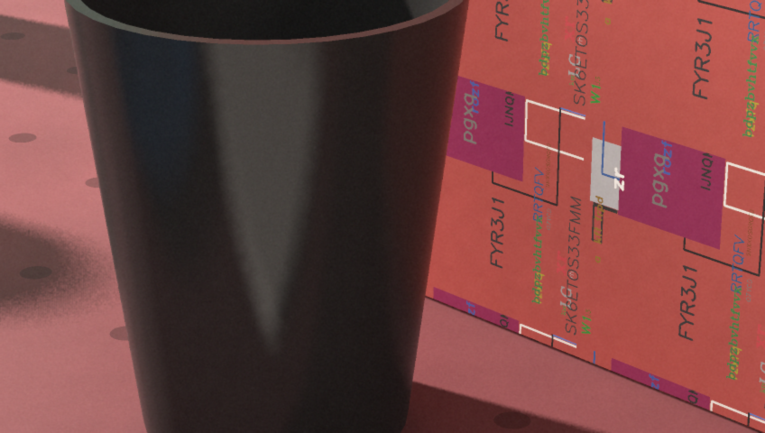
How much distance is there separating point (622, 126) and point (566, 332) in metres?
0.061

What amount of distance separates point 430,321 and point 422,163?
10.4 cm

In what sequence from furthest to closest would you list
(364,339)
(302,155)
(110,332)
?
(110,332) → (364,339) → (302,155)

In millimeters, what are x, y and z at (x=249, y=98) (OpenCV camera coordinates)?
(-27, -24, 457)

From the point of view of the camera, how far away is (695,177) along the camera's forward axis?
51.6 centimetres

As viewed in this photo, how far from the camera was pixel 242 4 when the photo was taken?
21.08 inches

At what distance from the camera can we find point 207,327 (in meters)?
0.487

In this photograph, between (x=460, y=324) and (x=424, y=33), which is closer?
(x=424, y=33)

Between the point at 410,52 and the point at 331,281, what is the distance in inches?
2.13

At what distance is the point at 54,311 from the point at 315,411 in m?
0.116

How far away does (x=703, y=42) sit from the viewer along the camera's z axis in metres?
0.504

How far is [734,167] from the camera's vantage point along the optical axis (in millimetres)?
507

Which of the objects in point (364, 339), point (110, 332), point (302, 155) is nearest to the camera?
point (302, 155)

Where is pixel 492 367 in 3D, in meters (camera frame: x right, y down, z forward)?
(0.028, 0.038, 0.556)

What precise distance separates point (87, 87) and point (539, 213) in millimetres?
130

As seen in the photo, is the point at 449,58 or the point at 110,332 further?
the point at 110,332

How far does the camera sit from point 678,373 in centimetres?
53.7

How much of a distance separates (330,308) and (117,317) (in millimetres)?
115

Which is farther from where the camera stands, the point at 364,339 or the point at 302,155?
the point at 364,339

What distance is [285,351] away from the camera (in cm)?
48.8

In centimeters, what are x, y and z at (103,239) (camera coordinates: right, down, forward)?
(-8.0, 0.7, 63.2)

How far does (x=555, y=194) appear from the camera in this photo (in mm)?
550

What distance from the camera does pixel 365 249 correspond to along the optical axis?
1.583 ft
